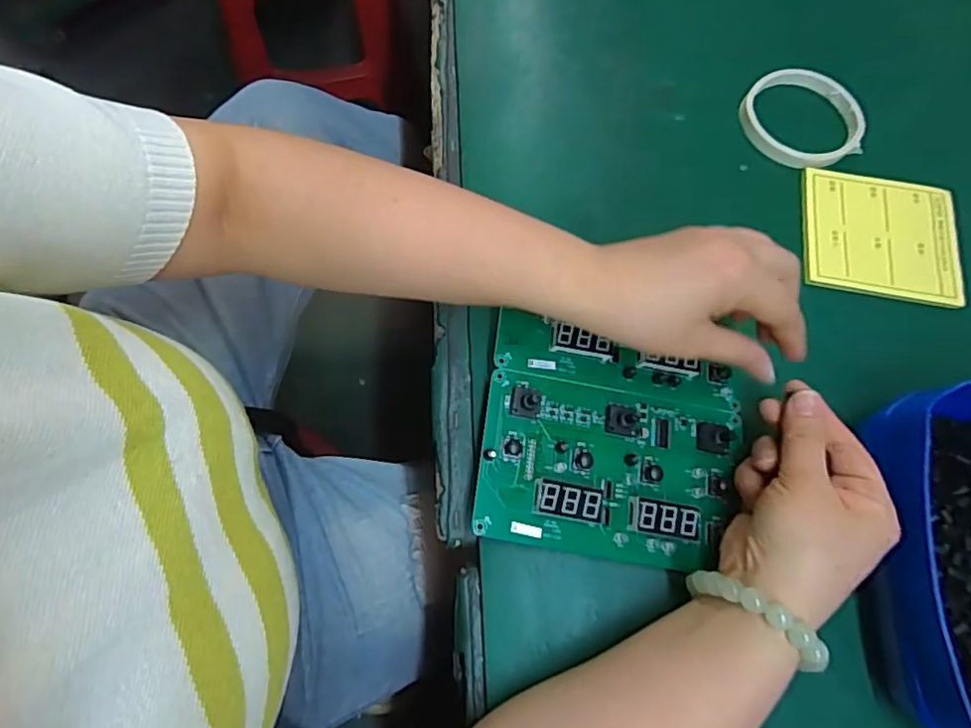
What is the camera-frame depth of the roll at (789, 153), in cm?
47.7
